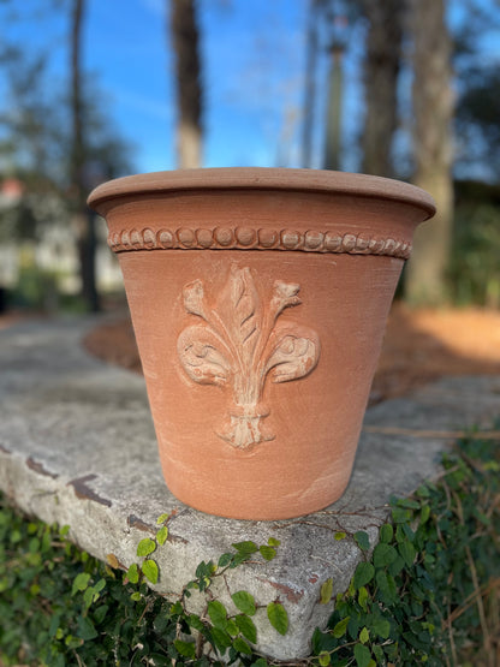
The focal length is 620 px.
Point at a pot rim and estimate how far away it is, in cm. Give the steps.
Location: (262, 184)
Edges: (94, 189), (430, 196)
Size in the image = sqrt((430 - 94)^2 + (196 - 189)^2) = 336 px
Real size: about 27.2 cm
Distance = focal length * real size / size in the image = 620 * 27.2 / 336 = 50.2 cm
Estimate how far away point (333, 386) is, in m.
0.569
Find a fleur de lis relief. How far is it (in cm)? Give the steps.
Location: (244, 347)
Edges: (234, 266), (254, 444)
Size in the image = sqrt((254 - 234)^2 + (444 - 266)^2) = 179 px
Real size: about 15.6 cm
Distance = focal length * real size / size in the image = 620 * 15.6 / 179 = 54.0 cm
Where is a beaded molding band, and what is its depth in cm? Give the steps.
Location: (255, 242)
Edges: (108, 237), (409, 244)
Size in the image = sqrt((409 - 108)^2 + (244 - 237)^2) = 301 px
Real size: about 25.4 cm
Distance = focal length * real size / size in the image = 620 * 25.4 / 301 = 52.3 cm
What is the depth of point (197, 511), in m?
0.604
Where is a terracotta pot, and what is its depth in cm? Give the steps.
Location: (260, 322)
Edges: (255, 517), (262, 168)
Size in the image = sqrt((262 - 255)^2 + (517 - 168)^2) = 349 px
Real size: about 30.9 cm
Distance = focal length * real size / size in the image = 620 * 30.9 / 349 = 54.9 cm
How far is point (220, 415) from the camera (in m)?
0.562
